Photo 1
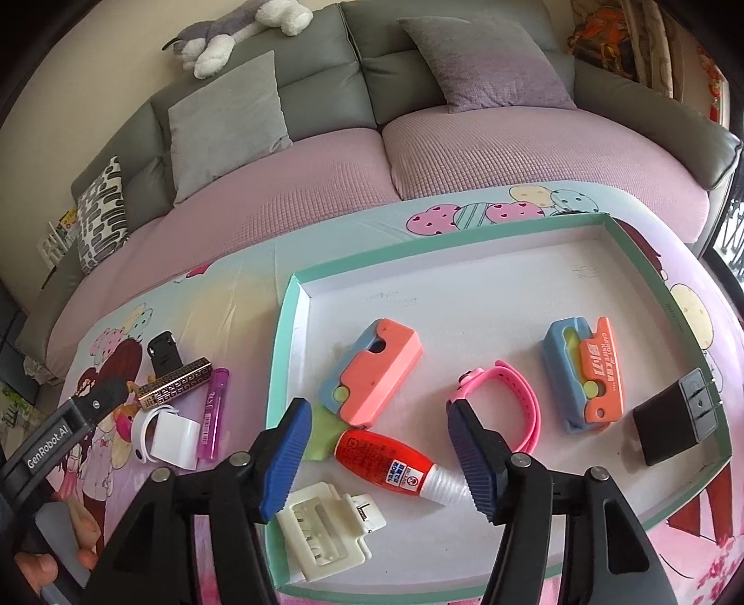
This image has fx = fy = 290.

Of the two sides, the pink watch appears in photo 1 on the right.
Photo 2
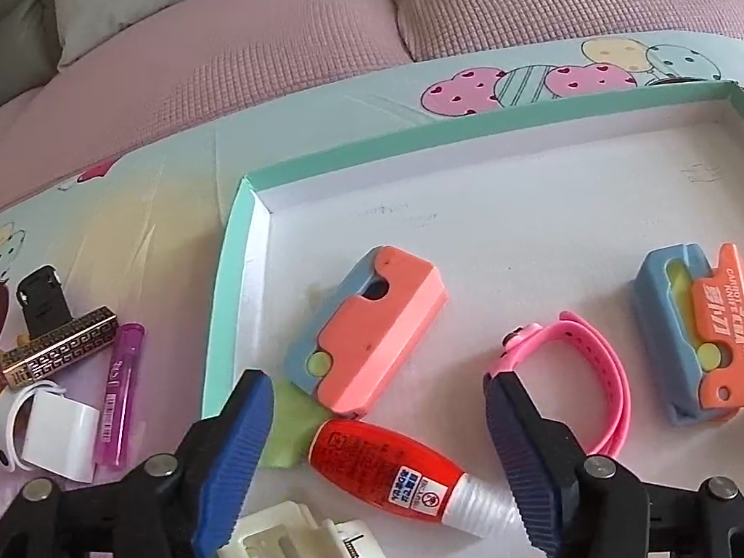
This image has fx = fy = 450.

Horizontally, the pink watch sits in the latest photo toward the right.
